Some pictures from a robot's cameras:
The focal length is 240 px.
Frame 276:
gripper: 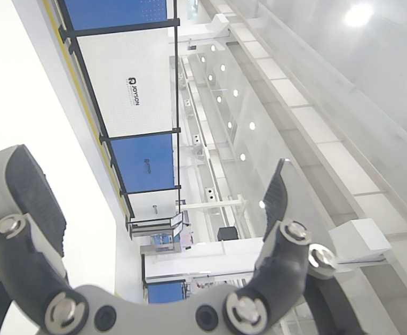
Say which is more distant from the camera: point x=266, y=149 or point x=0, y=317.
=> point x=266, y=149
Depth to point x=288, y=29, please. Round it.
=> 4.2 meters
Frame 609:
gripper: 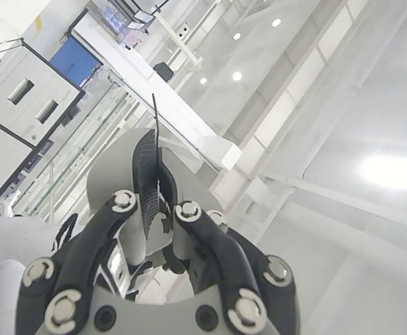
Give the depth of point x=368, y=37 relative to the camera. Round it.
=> 3.5 meters
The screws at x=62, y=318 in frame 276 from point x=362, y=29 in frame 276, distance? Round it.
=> 4.2 meters
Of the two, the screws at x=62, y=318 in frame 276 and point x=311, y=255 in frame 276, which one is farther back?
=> point x=311, y=255 in frame 276
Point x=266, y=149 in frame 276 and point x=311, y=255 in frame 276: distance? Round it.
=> 5.2 meters
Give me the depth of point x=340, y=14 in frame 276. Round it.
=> 3.4 meters
